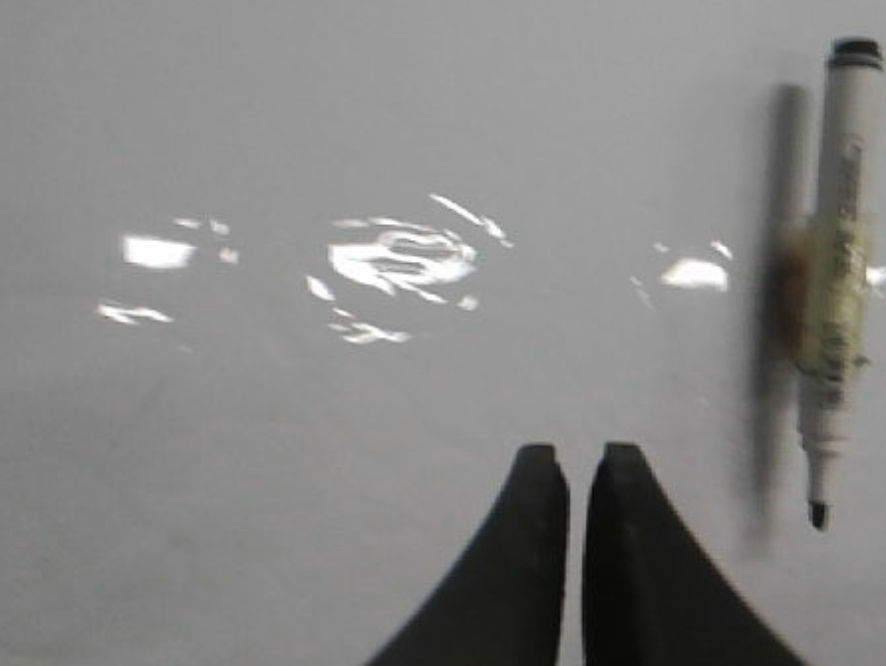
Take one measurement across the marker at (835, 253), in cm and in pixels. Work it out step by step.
Actual size ≈ 13.6 cm
Edges: (820, 529), (848, 39)
Apparent size = √((848 - 820)² + (529 - 39)²) = 491 px
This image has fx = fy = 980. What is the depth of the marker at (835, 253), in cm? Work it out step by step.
Distance = focal length · actual size / apparent size = 980 · 13.6 / 491 = 27.1 cm
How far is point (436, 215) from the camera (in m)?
0.231
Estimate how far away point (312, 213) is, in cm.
21.8
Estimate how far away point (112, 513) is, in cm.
19.9
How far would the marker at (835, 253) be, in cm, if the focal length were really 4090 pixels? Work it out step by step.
Distance = focal length · actual size / apparent size = 4090 · 13.6 / 491 = 113.3 cm
